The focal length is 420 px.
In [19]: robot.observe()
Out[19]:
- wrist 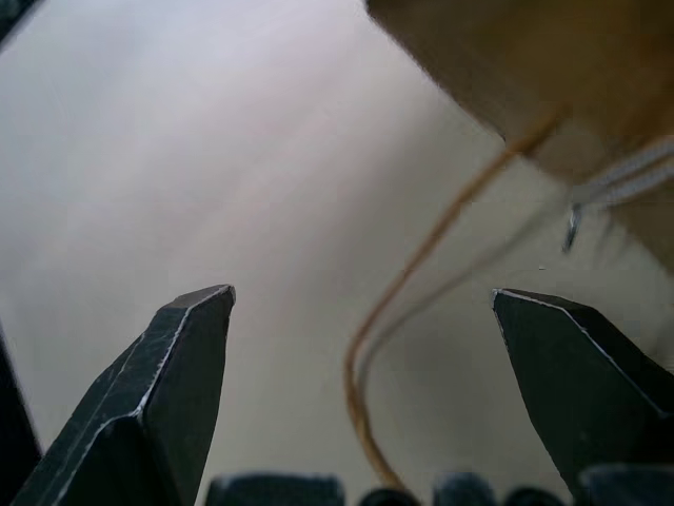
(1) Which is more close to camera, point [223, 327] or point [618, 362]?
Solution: point [618, 362]
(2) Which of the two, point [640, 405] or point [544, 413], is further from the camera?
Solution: point [544, 413]
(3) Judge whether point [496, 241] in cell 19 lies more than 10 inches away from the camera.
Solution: No.
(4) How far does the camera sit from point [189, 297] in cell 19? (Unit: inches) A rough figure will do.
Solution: 3
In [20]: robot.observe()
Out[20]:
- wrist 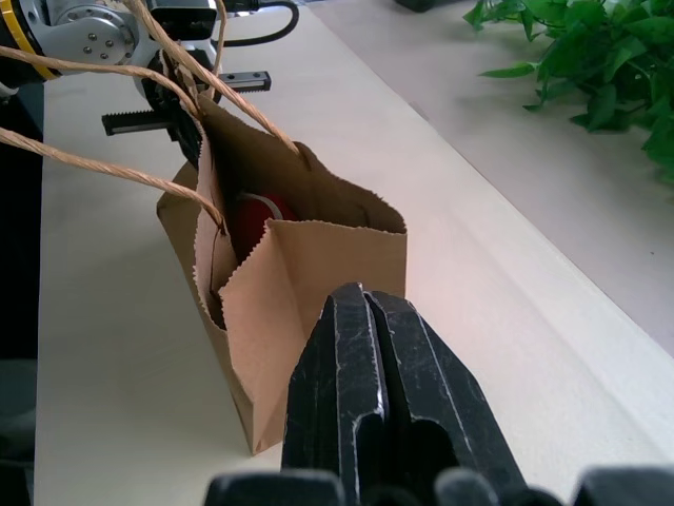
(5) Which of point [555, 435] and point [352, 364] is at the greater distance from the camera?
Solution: point [555, 435]
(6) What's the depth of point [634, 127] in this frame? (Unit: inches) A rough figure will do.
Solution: 17
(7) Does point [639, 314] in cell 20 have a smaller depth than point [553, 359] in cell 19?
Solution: No.
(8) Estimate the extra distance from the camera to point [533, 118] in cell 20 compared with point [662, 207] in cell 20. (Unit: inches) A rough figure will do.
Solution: 4
